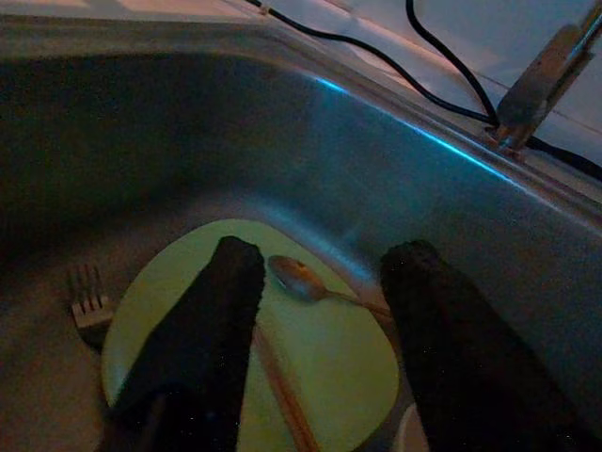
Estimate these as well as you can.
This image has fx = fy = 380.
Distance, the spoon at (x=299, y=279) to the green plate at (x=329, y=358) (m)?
0.079 metres

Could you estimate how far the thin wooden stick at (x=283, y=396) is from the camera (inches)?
10.4 inches

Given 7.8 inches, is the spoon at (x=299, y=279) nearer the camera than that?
no

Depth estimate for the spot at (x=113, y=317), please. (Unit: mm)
271 millimetres

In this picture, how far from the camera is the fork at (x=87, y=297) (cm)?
28.5 centimetres

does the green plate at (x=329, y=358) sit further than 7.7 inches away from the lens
yes

